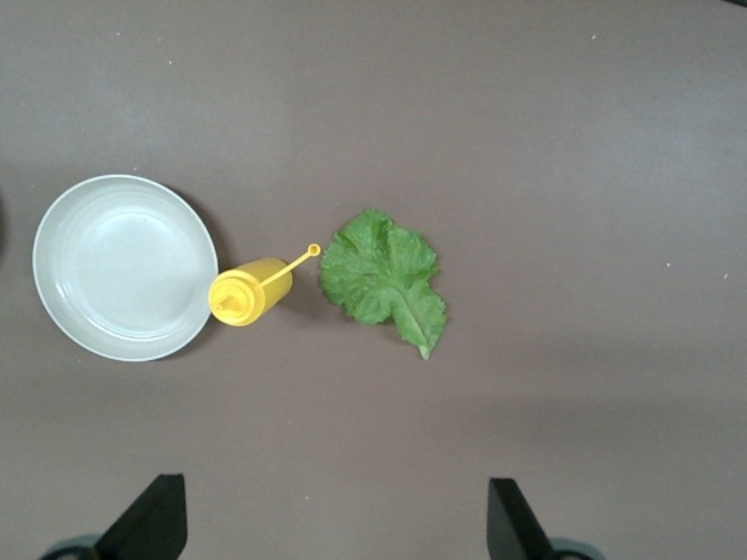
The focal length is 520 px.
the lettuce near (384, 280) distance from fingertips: 16 inches
